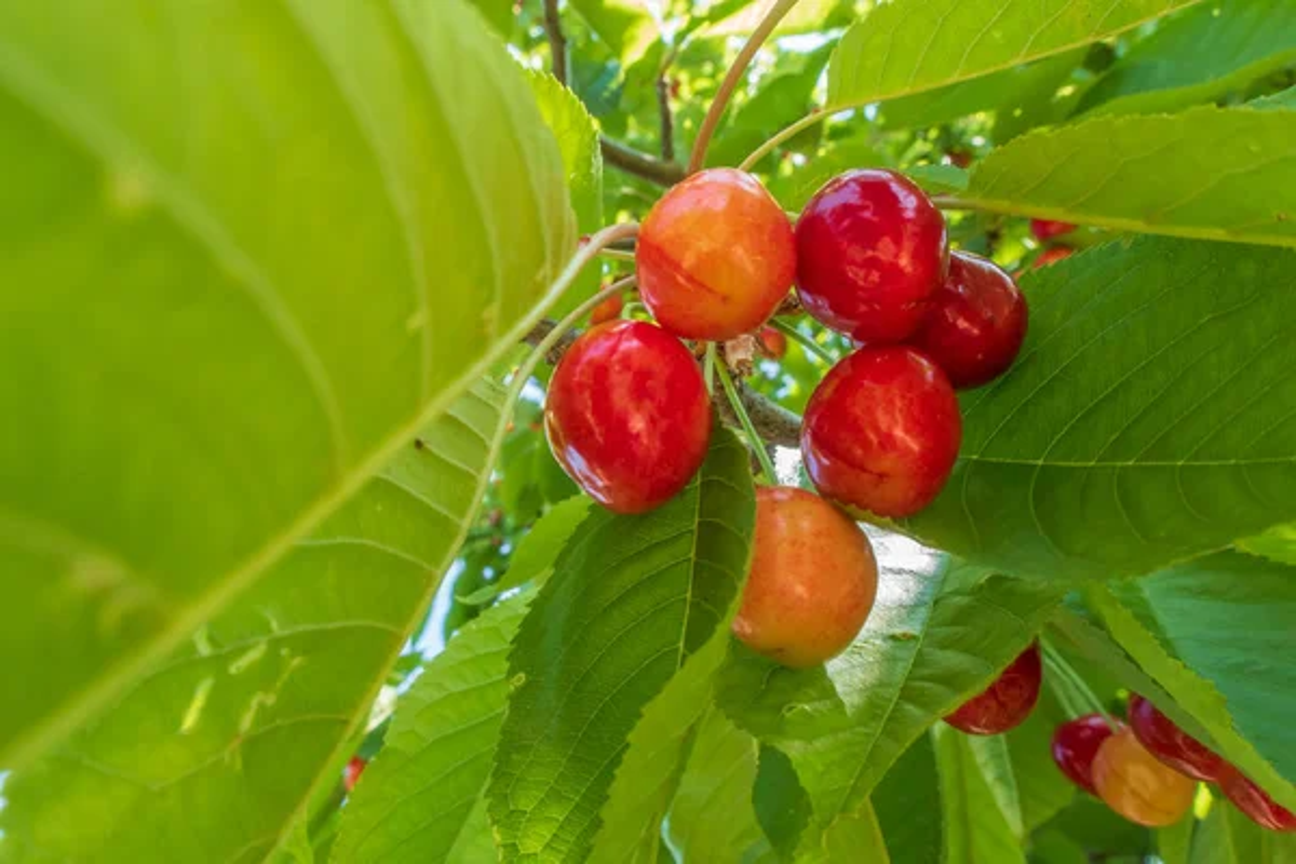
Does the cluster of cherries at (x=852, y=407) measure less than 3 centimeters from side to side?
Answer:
No.
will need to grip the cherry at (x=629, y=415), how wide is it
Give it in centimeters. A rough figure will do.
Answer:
The breadth of the cherry at (x=629, y=415) is about 2 centimeters.
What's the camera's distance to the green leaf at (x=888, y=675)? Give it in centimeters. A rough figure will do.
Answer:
Looking through the camera, the green leaf at (x=888, y=675) is about 20 centimeters away.
